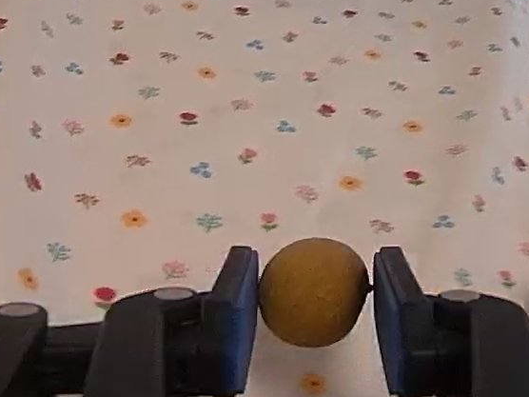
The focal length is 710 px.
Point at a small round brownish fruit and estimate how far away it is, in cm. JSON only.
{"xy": [312, 293], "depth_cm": 13.7}
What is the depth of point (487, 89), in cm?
31.1
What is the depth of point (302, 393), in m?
0.183
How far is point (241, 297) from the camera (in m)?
0.116
